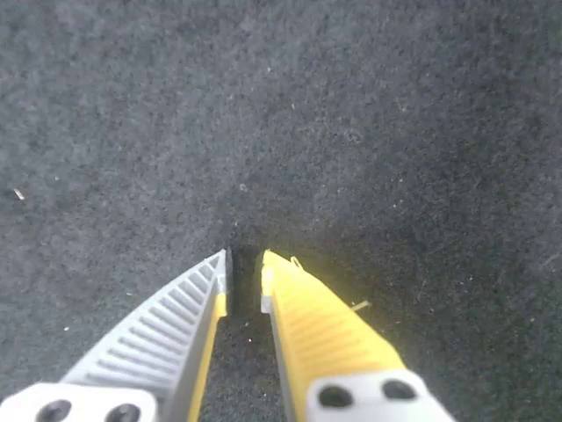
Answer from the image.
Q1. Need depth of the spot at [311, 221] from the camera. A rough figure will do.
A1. 12 cm

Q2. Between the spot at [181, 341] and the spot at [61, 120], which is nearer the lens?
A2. the spot at [181, 341]

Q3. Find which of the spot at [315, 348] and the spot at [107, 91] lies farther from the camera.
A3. the spot at [107, 91]

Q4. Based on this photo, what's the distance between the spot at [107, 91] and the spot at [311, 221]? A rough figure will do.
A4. 7 cm

